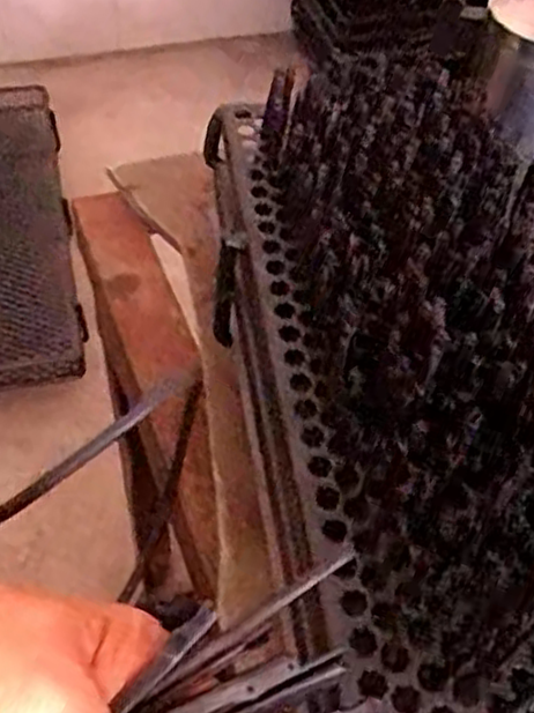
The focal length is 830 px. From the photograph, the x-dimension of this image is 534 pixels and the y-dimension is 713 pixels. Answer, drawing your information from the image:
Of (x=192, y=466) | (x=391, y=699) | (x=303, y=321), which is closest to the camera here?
(x=391, y=699)

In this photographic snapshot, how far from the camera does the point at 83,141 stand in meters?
1.730

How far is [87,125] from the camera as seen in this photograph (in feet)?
5.654

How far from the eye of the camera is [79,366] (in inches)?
42.75

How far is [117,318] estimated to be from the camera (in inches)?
18.07

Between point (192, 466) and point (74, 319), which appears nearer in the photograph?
point (192, 466)

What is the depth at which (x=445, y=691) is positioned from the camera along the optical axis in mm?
239

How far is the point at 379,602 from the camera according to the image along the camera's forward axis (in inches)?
10.09

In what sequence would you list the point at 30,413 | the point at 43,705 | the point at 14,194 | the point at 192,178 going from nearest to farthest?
the point at 43,705
the point at 192,178
the point at 30,413
the point at 14,194

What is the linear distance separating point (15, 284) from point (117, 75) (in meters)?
0.709

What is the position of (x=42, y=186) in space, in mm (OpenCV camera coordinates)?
(-353, -268, 1301)

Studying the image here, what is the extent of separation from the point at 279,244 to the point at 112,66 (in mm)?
1519

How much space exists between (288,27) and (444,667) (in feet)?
5.388

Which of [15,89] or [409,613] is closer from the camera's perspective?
[409,613]

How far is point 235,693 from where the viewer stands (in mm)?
206

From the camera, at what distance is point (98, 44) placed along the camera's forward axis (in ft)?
5.744

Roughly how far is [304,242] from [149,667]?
0.181 m

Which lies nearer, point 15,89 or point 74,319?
point 74,319

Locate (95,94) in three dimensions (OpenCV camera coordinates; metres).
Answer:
(-0.358, -0.548, 1.709)

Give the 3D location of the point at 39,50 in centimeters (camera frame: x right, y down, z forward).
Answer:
(-48.5, -65.5, 174.9)

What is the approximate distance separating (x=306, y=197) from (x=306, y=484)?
5.05 inches

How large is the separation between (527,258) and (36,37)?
5.506 feet

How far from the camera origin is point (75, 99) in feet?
5.631
